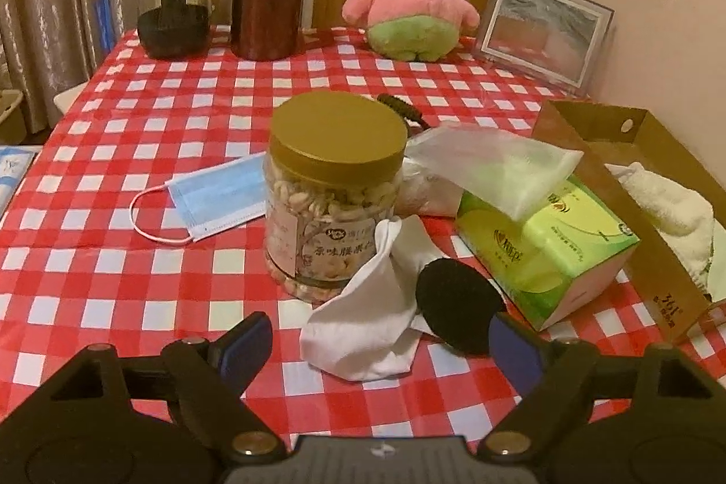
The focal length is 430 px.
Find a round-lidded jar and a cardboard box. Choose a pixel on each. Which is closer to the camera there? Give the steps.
Round-lidded jar: pixel (336, 146), depth ≈ 26.4 cm
Cardboard box: pixel (607, 134), depth ≈ 57.6 cm
Depths: 26.4 < 57.6
Closer: round-lidded jar
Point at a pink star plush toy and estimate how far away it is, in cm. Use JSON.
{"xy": [410, 18], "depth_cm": 61.9}
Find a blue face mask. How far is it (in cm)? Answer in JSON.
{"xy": [214, 199], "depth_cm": 39.6}
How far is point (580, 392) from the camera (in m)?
0.075
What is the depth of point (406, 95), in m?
0.598
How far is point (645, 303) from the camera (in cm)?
36.4
